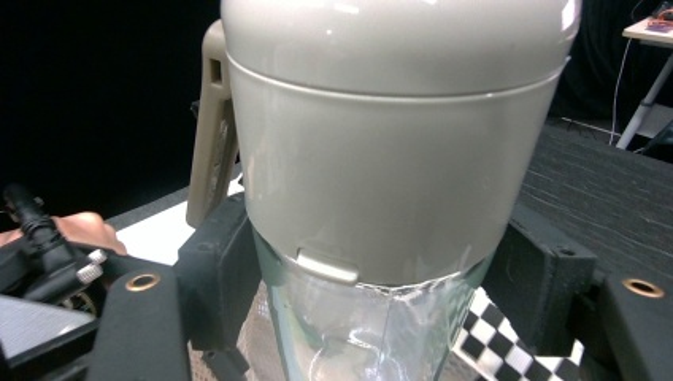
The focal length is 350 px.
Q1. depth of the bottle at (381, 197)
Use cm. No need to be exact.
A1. 5 cm.

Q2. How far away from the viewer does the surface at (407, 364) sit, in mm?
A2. About 77 mm.

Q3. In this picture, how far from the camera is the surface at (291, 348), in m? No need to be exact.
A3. That's 0.08 m.

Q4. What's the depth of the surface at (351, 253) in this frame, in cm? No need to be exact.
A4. The depth is 6 cm.

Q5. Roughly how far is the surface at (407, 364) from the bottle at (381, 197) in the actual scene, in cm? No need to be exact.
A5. Around 5 cm.

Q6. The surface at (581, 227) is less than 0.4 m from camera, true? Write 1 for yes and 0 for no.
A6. 1

